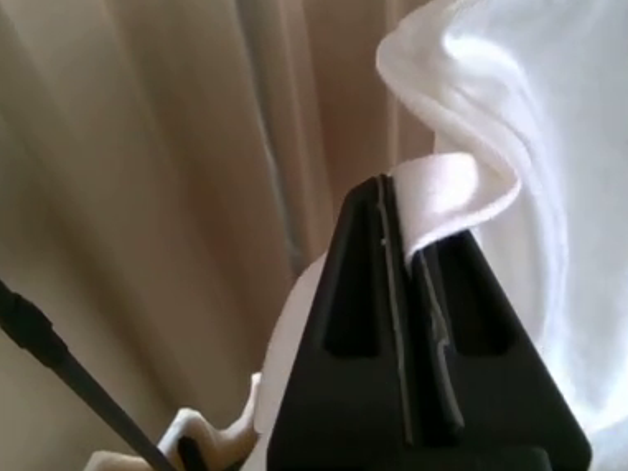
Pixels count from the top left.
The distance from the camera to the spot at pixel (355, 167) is 0.935 meters.
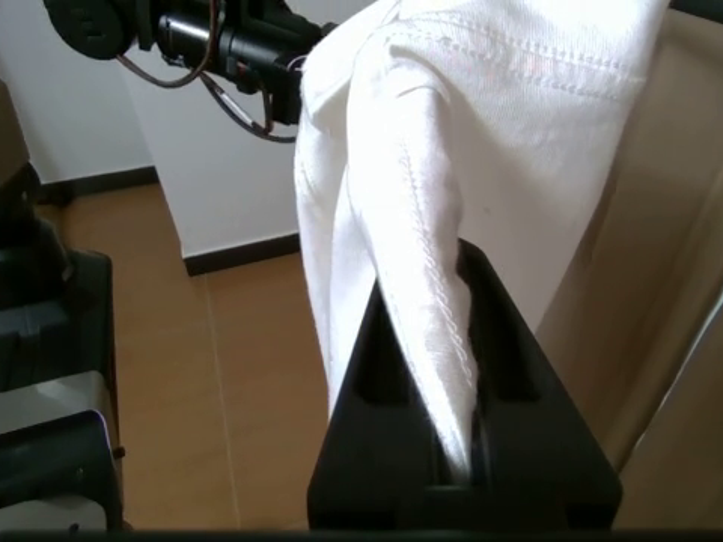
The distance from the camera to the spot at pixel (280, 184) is 1.876 meters.
